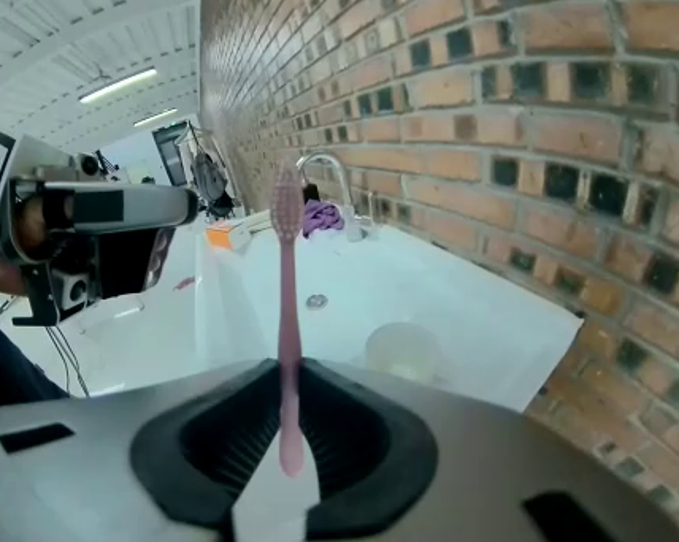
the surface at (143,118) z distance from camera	3.632 meters
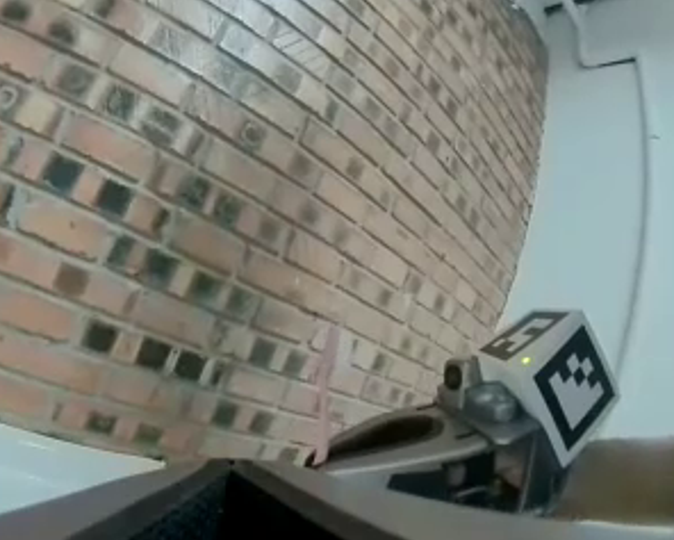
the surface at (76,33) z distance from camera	0.314 meters
